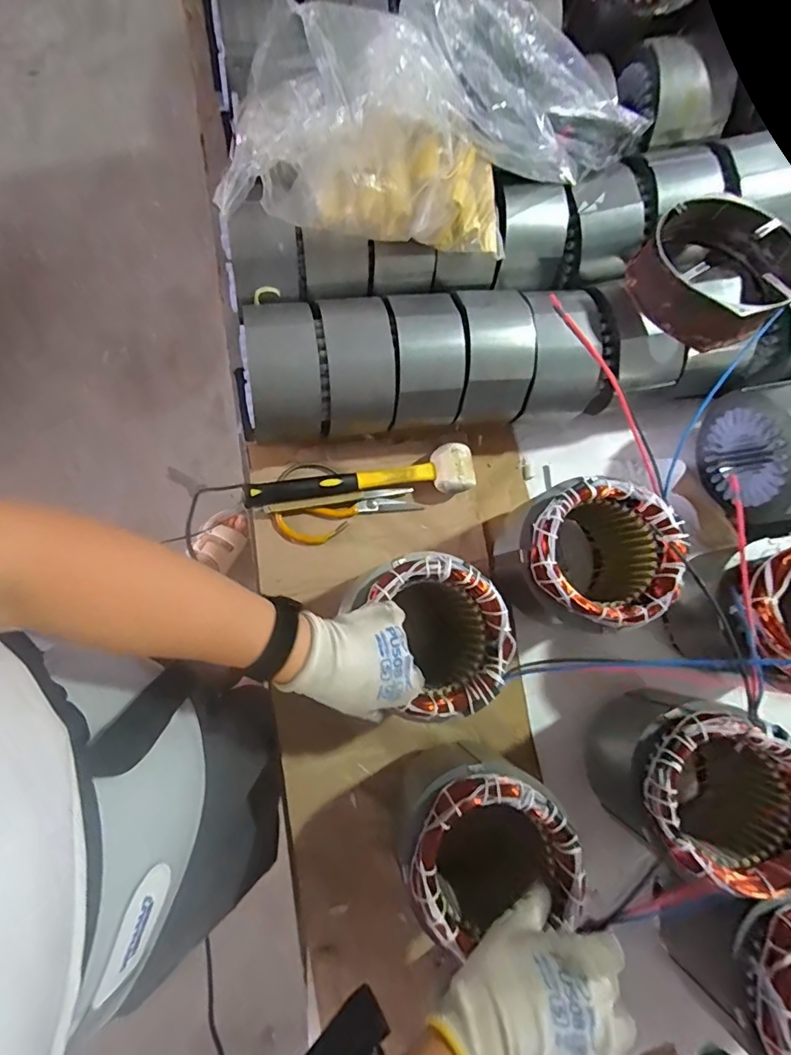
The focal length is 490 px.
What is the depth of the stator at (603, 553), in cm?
52.8
